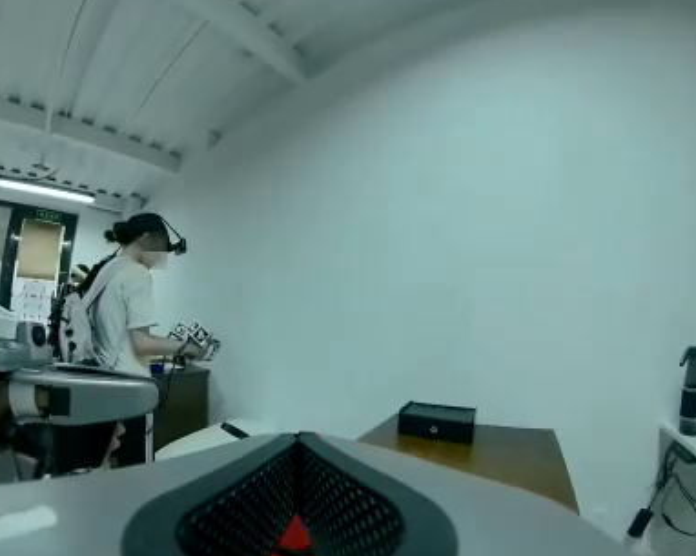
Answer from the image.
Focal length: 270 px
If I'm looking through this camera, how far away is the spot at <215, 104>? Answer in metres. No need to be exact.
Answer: 1.93 metres.
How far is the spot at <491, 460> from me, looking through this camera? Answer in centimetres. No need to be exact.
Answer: 61 centimetres.
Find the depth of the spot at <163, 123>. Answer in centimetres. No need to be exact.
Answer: 200 centimetres.
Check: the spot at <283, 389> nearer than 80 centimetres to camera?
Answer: No.
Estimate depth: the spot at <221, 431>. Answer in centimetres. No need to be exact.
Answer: 123 centimetres.
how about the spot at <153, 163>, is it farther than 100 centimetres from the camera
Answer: Yes.
